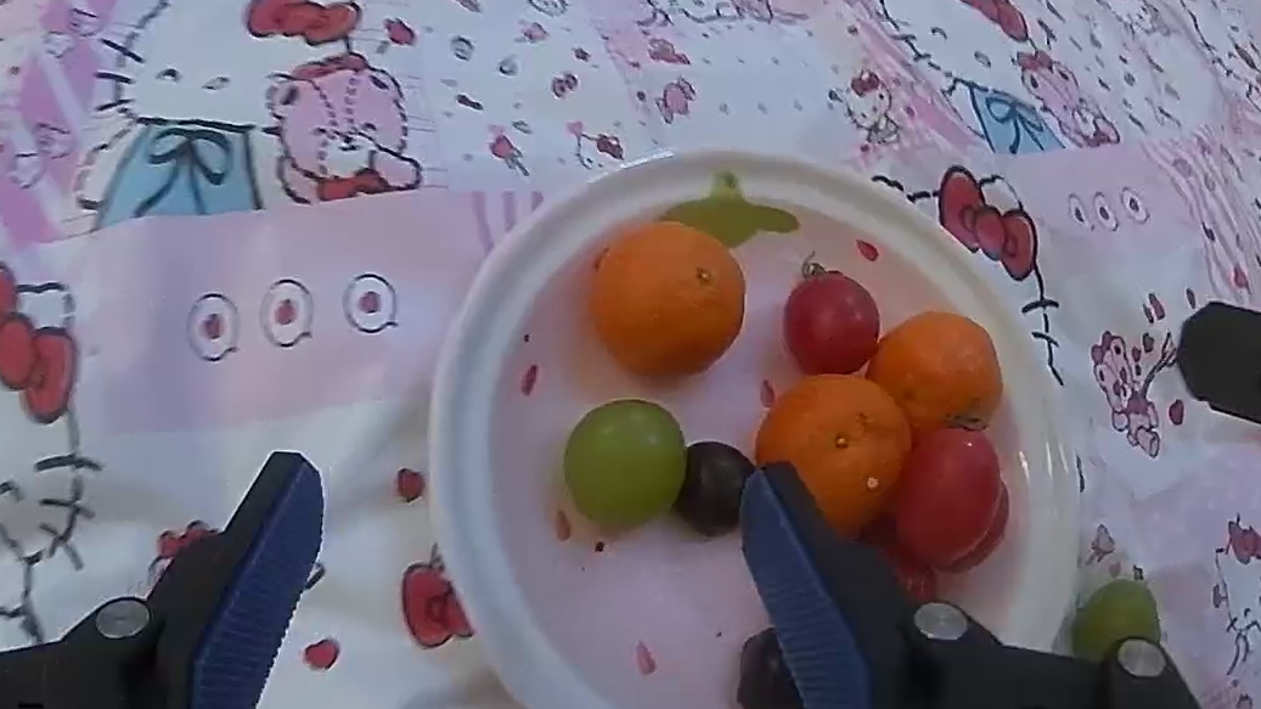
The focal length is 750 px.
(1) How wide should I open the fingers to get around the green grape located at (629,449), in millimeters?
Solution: 32 mm.
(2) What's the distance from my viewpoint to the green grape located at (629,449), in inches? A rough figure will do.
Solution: 7 in.
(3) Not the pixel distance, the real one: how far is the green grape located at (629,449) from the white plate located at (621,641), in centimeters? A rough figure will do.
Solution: 5 cm.
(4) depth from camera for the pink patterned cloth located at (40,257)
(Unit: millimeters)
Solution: 180 mm.
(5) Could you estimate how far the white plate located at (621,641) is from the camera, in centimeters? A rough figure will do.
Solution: 17 cm.
